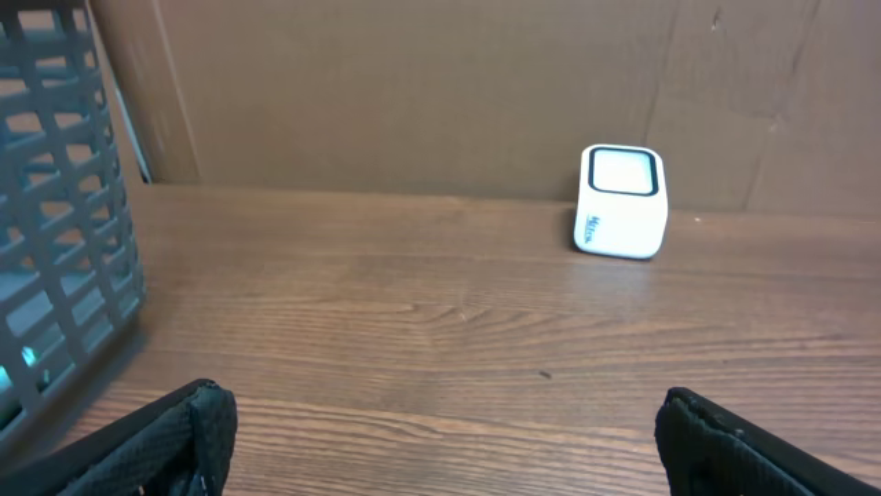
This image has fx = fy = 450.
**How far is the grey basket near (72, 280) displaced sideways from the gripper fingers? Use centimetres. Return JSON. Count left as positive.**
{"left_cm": 23.1}

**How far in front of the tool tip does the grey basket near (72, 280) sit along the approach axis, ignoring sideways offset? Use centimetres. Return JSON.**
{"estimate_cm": 16.8}

